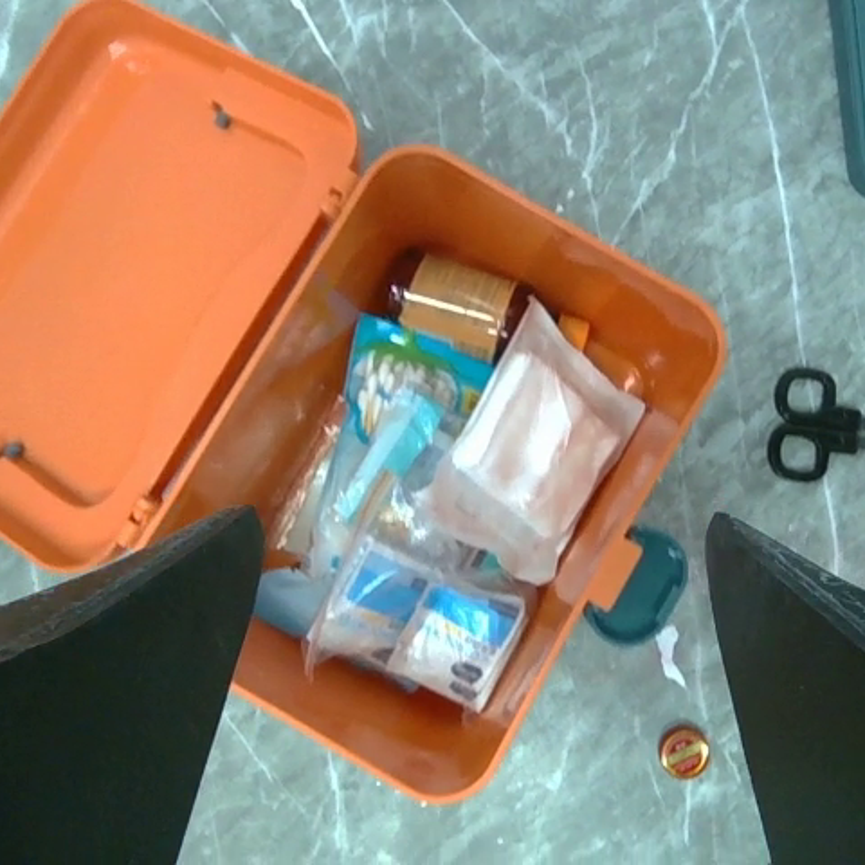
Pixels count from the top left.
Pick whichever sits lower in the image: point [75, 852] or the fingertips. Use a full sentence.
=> Point [75, 852] is lower in the image.
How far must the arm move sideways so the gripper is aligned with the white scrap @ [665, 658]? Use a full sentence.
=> The left-right offset of the white scrap @ [665, 658] with respect to the end effector is 8.6 centimeters right.
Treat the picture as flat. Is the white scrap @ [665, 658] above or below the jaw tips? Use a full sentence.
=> The white scrap @ [665, 658] appears below the jaw tips in the picture.
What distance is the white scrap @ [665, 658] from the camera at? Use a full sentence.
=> The distance between the lens and the white scrap @ [665, 658] is 41.4 centimeters.
